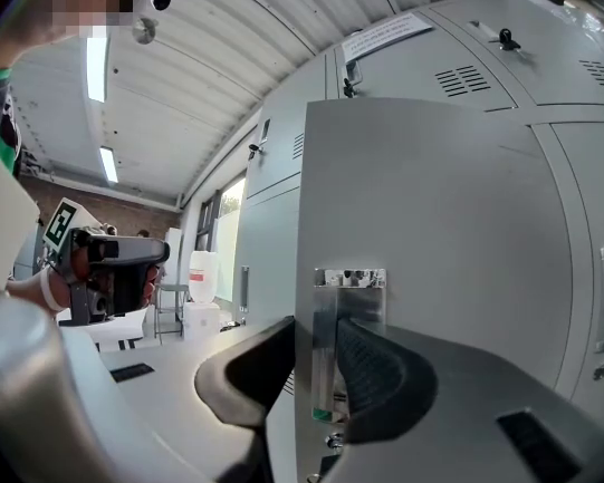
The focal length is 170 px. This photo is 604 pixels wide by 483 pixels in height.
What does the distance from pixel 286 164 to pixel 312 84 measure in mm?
254

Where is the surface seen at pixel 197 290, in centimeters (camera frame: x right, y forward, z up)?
(-96.9, 141.1, -45.3)

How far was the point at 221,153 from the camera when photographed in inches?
82.84

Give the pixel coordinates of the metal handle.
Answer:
[348,296]

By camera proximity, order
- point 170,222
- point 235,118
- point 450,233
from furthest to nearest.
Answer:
point 170,222 > point 235,118 > point 450,233

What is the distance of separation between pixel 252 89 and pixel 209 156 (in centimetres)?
151.0

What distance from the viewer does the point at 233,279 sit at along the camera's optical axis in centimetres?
42.6

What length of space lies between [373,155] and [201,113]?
95.69 inches

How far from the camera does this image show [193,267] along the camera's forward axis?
143.2 centimetres

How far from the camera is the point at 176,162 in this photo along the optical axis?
8.157ft

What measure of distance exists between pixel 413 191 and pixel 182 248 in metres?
4.094

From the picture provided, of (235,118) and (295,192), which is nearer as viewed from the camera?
(295,192)

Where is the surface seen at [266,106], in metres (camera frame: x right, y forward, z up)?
(-0.138, 0.507, 0.486)

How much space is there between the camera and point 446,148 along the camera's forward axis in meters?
0.099

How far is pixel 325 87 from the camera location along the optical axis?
11.92 inches

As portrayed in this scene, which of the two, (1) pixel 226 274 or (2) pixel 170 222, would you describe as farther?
(2) pixel 170 222

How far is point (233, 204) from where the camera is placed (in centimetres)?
248.9

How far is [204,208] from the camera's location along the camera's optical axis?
354.8 centimetres
